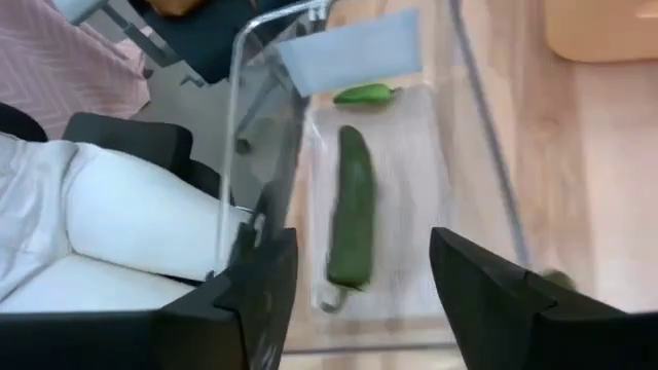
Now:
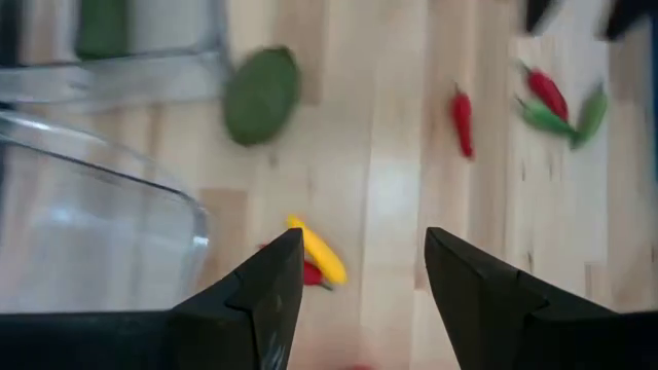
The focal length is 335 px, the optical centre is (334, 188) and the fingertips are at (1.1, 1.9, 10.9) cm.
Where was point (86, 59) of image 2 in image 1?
[340, 285]
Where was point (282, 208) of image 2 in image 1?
out of view
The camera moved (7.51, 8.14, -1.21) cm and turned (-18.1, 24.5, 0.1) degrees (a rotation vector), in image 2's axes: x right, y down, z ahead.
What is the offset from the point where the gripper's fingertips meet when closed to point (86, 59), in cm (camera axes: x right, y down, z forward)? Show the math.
Match in image 1: (340, 285)
Lens distortion: small
With the camera's turn undone = (340, 285) rotated by (18.1, -24.5, -0.1) degrees = (190, 179)
Disparity in y = 179 − 59 = 120 px
Pixels from centre = 179 − 188 = -9 px
Depth = (focal length × move down − pixels from centre × move ahead) ÷ disparity = (335 × 8.14 − (-9) × (-1.21)) ÷ 120 = (2726.9 − 10.89) ÷ 120 = 2716.01 ÷ 120 = 22.6 cm
Right of the camera ≈ -17.0 cm
Down from the camera ≈ -8.9 cm
From the fingertips = (right, down, depth) − fingertips = (-17.0, -8.9, 22.6) − (1.1, 1.9, 10.9) = (-18.1, -10.8, 11.7) cm
Between the fingers? no
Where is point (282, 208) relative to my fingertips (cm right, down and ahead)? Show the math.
Match in image 1: out of view, so can't triangulate
Estimated depth ≈ 26.9 cm
Right of the camera = (x − centre x) × depth ÷ focal length = (282 − 334) × 26.9 ÷ 335 = -4.2 cm
Down from the camera = (y − centre y) × depth ÷ focal length = (208 − 188) × 26.9 ÷ 335 = 1.6 cm
From the fingertips = (right, down, depth) − fingertips = (-4.2, 1.6, 26.9) − (1.1, 1.9, 10.9) = (-5.3, -0.3, 16.0) cm
Between the fingers? no
